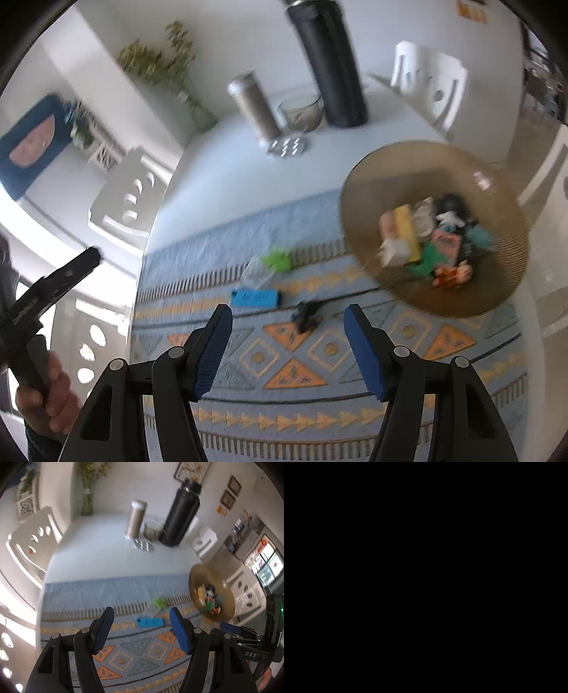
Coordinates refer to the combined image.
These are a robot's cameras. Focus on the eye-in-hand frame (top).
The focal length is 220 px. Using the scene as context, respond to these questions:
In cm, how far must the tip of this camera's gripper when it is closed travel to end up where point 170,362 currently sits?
7.7

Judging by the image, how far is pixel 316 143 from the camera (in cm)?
44.8

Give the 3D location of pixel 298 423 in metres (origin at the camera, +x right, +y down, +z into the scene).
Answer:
(0.015, 0.209, 0.206)

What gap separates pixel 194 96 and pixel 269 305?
2.725 ft

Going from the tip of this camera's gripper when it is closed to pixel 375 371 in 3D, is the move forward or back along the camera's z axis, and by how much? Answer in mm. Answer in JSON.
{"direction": "back", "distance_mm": 61}

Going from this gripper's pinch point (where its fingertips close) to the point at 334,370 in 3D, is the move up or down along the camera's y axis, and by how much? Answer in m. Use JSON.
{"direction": "down", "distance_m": 0.105}

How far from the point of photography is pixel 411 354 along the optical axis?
69 millimetres

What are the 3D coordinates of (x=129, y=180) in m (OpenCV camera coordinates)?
(-0.543, -0.248, 0.589)

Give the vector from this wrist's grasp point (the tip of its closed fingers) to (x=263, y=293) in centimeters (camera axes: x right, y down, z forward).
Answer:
(-3.2, 2.3, 16.8)

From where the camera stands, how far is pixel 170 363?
65mm

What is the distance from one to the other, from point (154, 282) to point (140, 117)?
24.77 inches

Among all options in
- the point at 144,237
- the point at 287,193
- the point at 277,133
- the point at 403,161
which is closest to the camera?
the point at 403,161

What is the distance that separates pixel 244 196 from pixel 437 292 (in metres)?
0.378

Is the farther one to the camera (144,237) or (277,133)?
(144,237)

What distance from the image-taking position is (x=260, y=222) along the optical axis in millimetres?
380

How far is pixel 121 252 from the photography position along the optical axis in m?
0.605

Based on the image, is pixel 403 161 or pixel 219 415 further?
pixel 403 161

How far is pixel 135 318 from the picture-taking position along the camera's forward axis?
1.256 feet

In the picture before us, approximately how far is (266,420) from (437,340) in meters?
0.234

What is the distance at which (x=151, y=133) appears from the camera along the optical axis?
0.626 m

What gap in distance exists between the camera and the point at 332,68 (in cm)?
30.7

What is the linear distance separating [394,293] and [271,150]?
0.419 m

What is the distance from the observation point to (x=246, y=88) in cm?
37.2

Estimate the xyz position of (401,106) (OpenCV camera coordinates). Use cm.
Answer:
(31.0, -39.2, 43.8)

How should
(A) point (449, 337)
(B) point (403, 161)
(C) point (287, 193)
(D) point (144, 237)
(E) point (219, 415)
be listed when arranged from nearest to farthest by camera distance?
(A) point (449, 337), (E) point (219, 415), (B) point (403, 161), (C) point (287, 193), (D) point (144, 237)

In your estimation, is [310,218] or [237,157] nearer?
[310,218]

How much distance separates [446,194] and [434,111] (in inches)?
15.92
